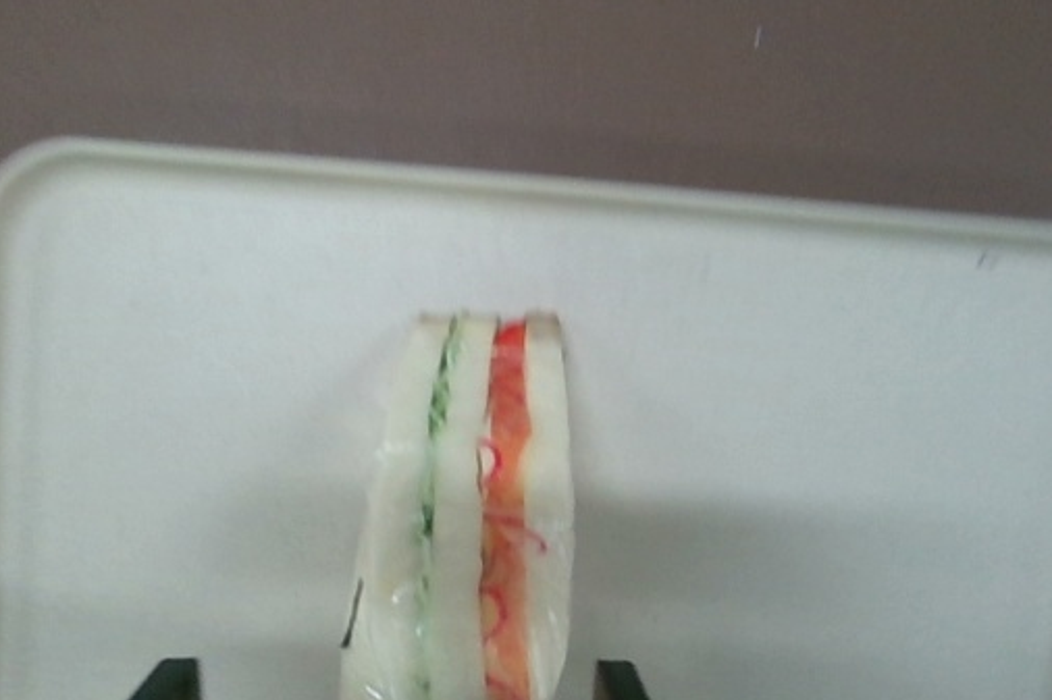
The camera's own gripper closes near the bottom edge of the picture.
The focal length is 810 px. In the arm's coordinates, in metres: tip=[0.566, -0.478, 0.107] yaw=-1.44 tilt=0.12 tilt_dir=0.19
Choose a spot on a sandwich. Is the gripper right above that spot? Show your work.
Sandwich: at (464, 582)
Where the gripper would land: (412, 642)
Offset right in the picture ≈ 0.012 m
Offset up in the picture ≈ 0.014 m
Picture right, in the arm's axes = (cos(yaw), sin(yaw)) = (cos(-1.44), sin(-1.44)) = (0.130, -0.991)
Picture up, in the arm's axes = (-sin(yaw), cos(yaw)) = (0.991, 0.130)
Move = offset right × picture right + offset up × picture up = 0.012 × (0.130, -0.991) + 0.014 × (0.991, 0.130) = (0.015, -0.010) m
New position = tip + move = (0.566, -0.478) + (0.015, -0.010) = (0.581, -0.488) m
Length of the move = √(0.015² + (-0.010)²) = 0.018 m
Lined up (within 0.02 m)? 0.018 < 0.02, so yes
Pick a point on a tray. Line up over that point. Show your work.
Tray: at (832, 455)
Where the gripper would land: (412, 642)
Offset right in the picture ≈ 0.130 m
Offset up in the picture ≈ 0.037 m
Picture right, in the arm's axes = (cos(yaw), sin(yaw)) = (cos(-1.44), sin(-1.44)) = (0.130, -0.991)
Picture up, in the arm's axes = (-sin(yaw), cos(yaw)) = (0.991, 0.130)
Move = offset right × picture right + offset up × picture up = 0.130 × (0.130, -0.991) + 0.037 × (0.991, 0.130) = (0.054, -0.124) m
New position = tip + move = (0.566, -0.478) + (0.054, -0.124) = (0.620, -0.602) m
Length of the move = √(0.054² + (-0.124)²) = 0.135 m
Lined up before moving (within 0.02 m)? 0.135 ≥ 0.02, so no
